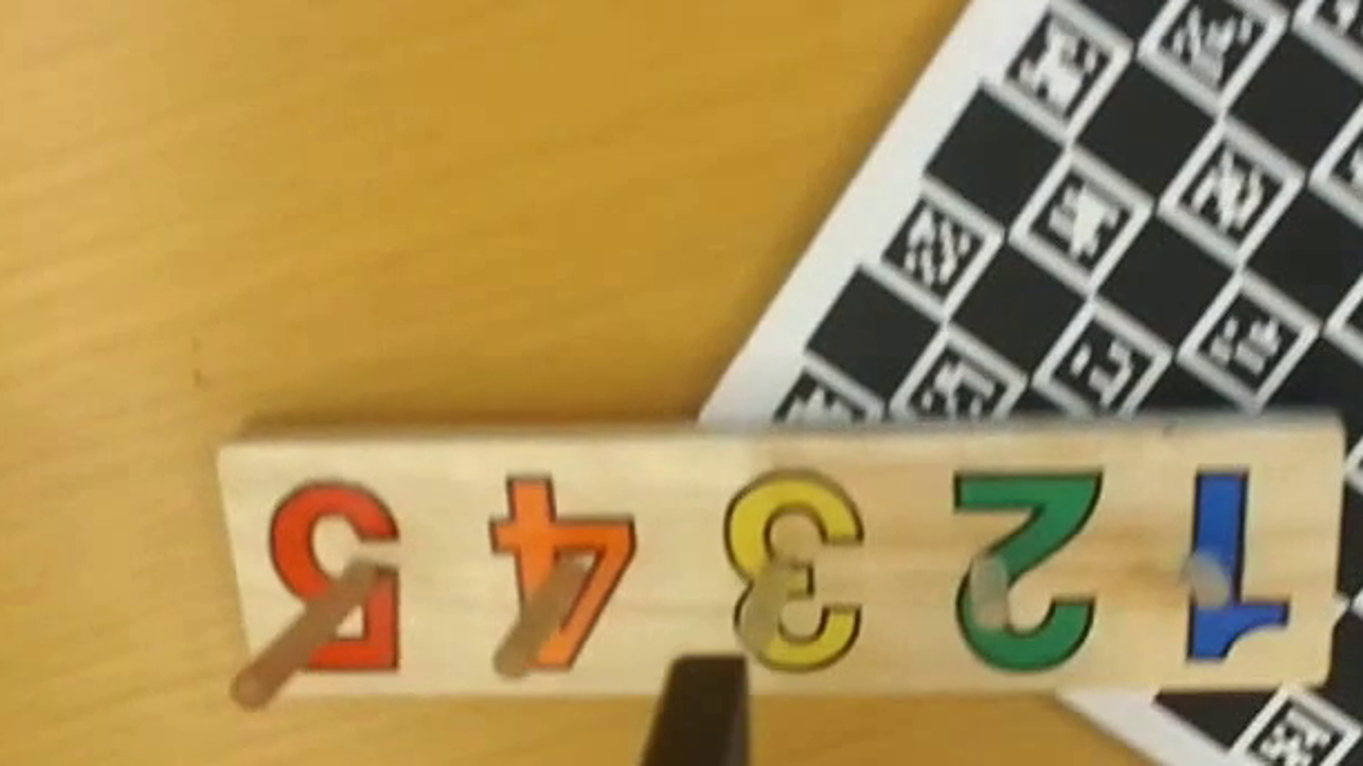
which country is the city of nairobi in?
kenya
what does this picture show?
a pale wooden board with colourful numbers and pegs lies on a wooden surface, partly over a black and white checkered marker sheet.
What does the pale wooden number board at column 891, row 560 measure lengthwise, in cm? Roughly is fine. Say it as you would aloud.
twenty-two centimetres
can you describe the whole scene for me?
a wooden strip printed with the numbers 1 to 5 in different colours sits on a yellowish wood surface, with a peg standing at each number. the numbers look upside down from this view. a black and white checkered sheet with marker patterns is on the right, and a dark gripper tip pokes in at the bottom.
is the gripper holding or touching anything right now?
it doesn't look like it's holding anything.
